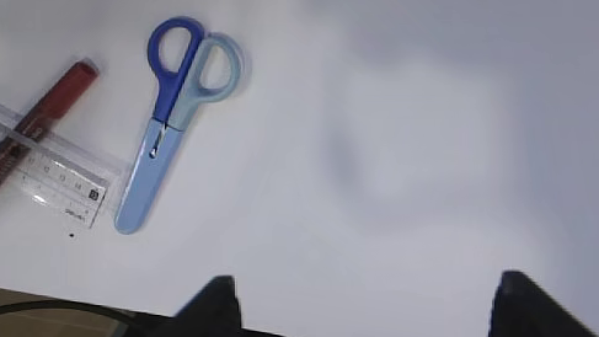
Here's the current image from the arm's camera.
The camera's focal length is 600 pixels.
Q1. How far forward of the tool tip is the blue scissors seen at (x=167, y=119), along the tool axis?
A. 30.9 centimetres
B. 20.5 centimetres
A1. B

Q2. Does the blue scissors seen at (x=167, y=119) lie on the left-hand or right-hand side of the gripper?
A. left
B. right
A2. A

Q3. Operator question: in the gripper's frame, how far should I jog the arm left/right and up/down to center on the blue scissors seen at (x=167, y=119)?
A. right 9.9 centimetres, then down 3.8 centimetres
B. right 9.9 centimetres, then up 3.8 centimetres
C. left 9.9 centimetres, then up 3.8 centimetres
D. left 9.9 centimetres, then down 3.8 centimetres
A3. D

